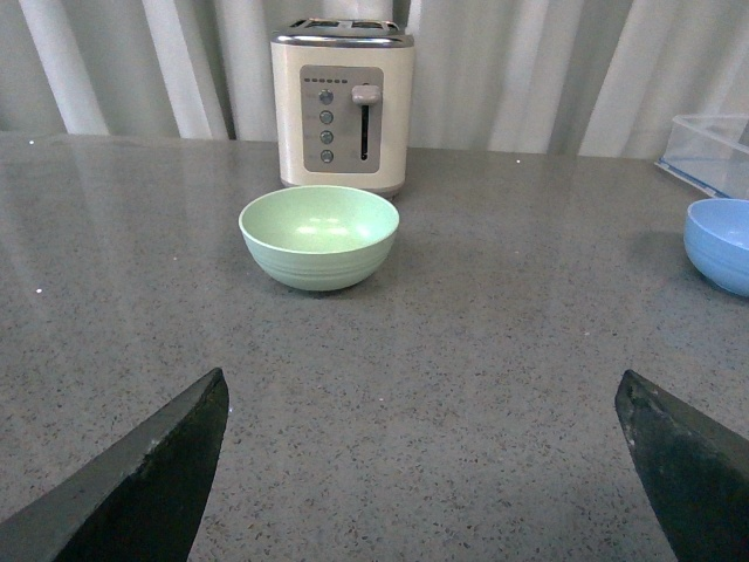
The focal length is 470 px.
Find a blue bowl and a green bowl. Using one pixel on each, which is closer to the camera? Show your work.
Blue bowl: pixel (716, 239), depth ≈ 40.4 cm
Green bowl: pixel (316, 237), depth ≈ 45.9 cm
Depths: 40.4 < 45.9
Closer: blue bowl
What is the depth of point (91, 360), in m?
0.324
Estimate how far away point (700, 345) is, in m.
0.363
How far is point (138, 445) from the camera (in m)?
0.074
